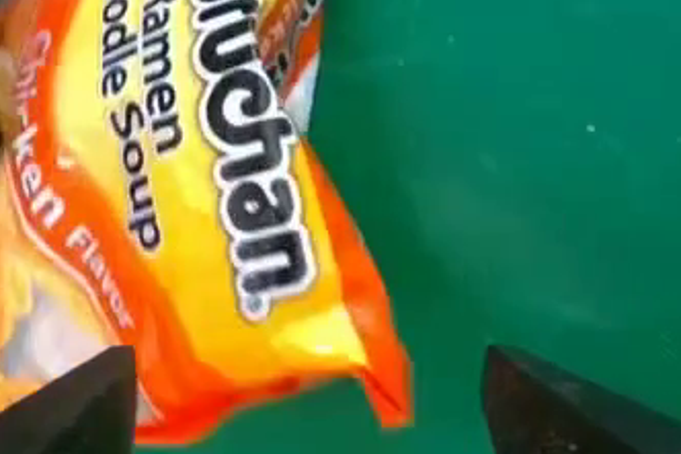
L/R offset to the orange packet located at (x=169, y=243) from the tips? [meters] left: 0.028 m
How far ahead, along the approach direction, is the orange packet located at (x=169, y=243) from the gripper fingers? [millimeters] approx. 20 mm
